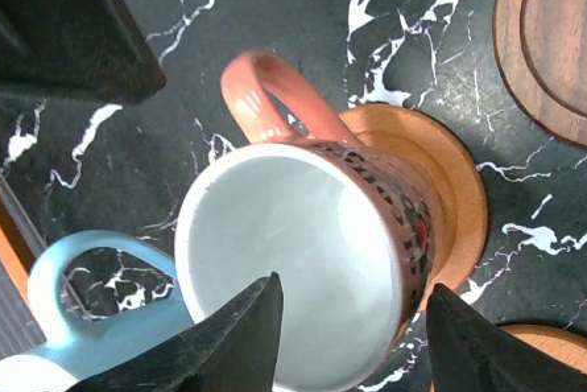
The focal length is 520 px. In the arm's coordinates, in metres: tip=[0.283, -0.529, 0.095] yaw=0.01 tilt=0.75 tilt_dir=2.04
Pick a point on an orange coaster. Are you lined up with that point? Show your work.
Orange coaster: pixel (454, 192)
Where the gripper would land if lowered vertically: (423, 238)
Offset right in the picture ≈ 0.013 m
Offset up in the picture ≈ 0.021 m
Picture right, in the arm's axes = (cos(yaw), sin(yaw)) = (cos(0.01), sin(0.01)) = (1.000, 0.010)
Picture up, in the arm's axes = (-sin(yaw), cos(yaw)) = (-0.010, 1.000)
Move = offset right × picture right + offset up × picture up = 0.013 × (1.000, 0.010) + 0.021 × (-0.010, 1.000) = (0.013, 0.021) m
New position = tip + move = (0.283, -0.529) + (0.013, 0.021) = (0.296, -0.508) m
Length of the move = √(0.013² + 0.021²) = 0.025 m
Lined up (within 0.02 m)? 0.025 ≥ 0.02, so no
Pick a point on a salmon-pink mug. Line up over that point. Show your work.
Salmon-pink mug: pixel (295, 259)
Where the gripper would land if lowered vertically: (423, 238)
Offset right in the picture ≈ -0.026 m
Offset up in the picture ≈ 0.004 m
Picture right, in the arm's axes = (cos(yaw), sin(yaw)) = (cos(0.01), sin(0.01)) = (1.000, 0.010)
Picture up, in the arm's axes = (-sin(yaw), cos(yaw)) = (-0.010, 1.000)
Move = offset right × picture right + offset up × picture up = -0.026 × (1.000, 0.010) + 0.004 × (-0.010, 1.000) = (-0.026, 0.004) m
New position = tip + move = (0.283, -0.529) + (-0.026, 0.004) = (0.257, -0.525) m
Length of the move = √((-0.026)² + 0.004²) = 0.026 m
Already lined up (within 0.02 m)? 0.026 ≥ 0.02, so no
